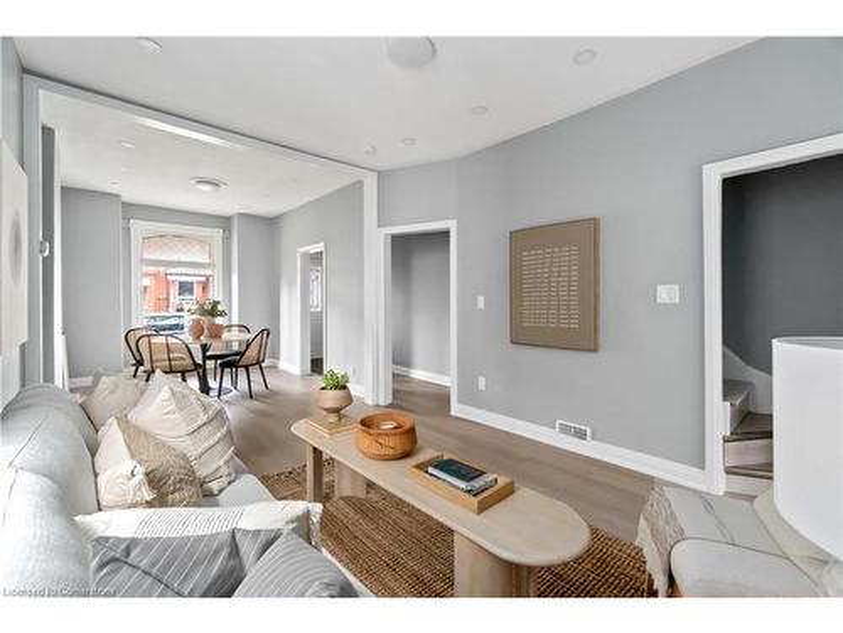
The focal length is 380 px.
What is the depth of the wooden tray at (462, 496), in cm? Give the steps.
Edge pixels: (411, 466), (505, 499)
Physical size ≈ 35.6 cm
Size in pixels = √((505 − 411)² + (499 − 466)²) = 100 px
Depth = focal length × physical size ÷ size in pixels = 380 × 35.6 ÷ 100 = 135.3 cm
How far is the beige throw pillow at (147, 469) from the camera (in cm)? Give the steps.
Edge pixels: (93, 467), (194, 468)
Physical size ≈ 33.1 cm
Size in pixels = √((194 − 93)² + (468 − 467)²) = 101 px
Depth = focal length × physical size ÷ size in pixels = 380 × 33.1 ÷ 101 = 124.5 cm
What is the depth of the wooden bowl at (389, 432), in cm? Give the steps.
Edge pixels: (355, 436), (417, 436)
Physical size ≈ 27.3 cm
Size in pixels = 417 − 355 = 62 px
Depth = focal length × physical size ÷ size in pixels = 380 × 27.3 ÷ 62 = 167.3 cm
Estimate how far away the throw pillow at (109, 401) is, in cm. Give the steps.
Edge pixels: (87, 417), (145, 381)
Physical size ≈ 30.8 cm
Size in pixels = √((145 − 87)² + (417 − 381)²) = 68 px
Depth = focal length × physical size ÷ size in pixels = 380 × 30.8 ÷ 68 = 172.1 cm
